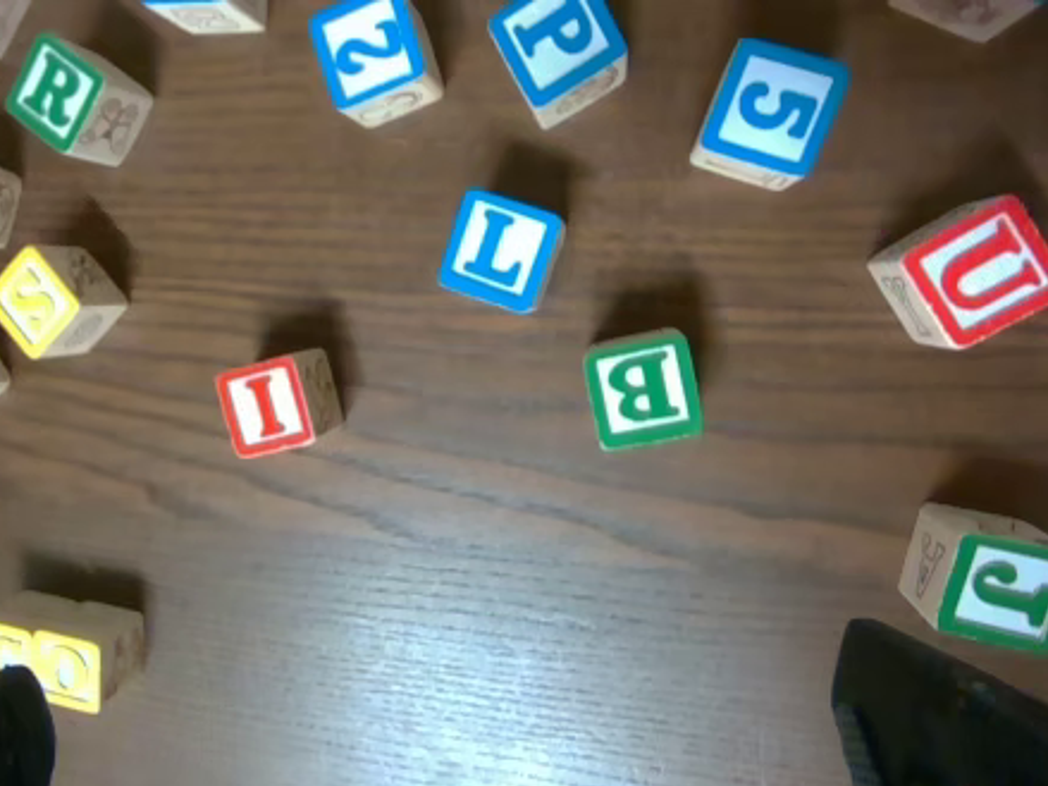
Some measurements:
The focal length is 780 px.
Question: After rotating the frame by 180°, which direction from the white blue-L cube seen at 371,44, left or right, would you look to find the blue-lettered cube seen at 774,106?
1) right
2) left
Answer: 2) left

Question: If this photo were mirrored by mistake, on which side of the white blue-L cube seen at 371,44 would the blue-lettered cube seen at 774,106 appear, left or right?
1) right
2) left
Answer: 2) left

